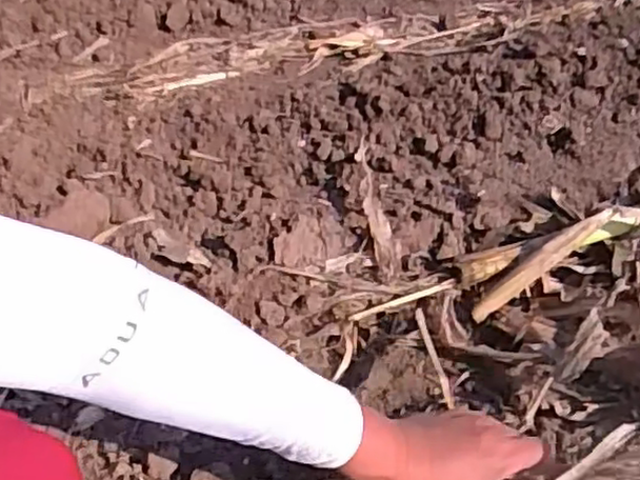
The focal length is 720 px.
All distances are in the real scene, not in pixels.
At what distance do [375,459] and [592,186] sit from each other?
2.108 ft

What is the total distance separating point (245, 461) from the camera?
66.9cm

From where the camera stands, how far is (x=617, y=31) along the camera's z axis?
1306mm

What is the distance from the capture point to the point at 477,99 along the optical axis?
1.115 m

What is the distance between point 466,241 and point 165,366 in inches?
22.90

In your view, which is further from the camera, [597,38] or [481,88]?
[597,38]

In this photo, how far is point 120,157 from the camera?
1.095m

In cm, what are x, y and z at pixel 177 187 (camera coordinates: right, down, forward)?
(-20.1, -7.3, 101.9)

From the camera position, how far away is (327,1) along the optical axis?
1.557 metres

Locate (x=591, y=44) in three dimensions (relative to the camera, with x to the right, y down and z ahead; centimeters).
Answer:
(47.5, -34.2, 125.9)

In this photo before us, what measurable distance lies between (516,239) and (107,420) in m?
0.503

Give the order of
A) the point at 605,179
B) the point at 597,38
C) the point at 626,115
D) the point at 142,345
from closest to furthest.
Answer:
the point at 142,345 → the point at 605,179 → the point at 626,115 → the point at 597,38

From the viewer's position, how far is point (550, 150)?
1038 millimetres

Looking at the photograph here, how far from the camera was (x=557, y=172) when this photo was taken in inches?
39.10

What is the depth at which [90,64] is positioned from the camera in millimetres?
1429

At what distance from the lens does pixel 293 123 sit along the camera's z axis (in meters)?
1.141

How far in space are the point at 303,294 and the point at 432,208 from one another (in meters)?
0.207

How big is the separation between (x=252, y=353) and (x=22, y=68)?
49.09 inches

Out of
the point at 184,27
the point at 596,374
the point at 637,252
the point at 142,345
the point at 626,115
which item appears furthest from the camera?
the point at 184,27

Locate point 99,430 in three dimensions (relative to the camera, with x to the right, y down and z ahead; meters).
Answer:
(-0.225, 0.194, 0.738)

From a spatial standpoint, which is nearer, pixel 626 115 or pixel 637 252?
pixel 637 252

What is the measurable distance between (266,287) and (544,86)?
0.581 metres

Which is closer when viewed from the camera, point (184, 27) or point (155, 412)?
point (155, 412)
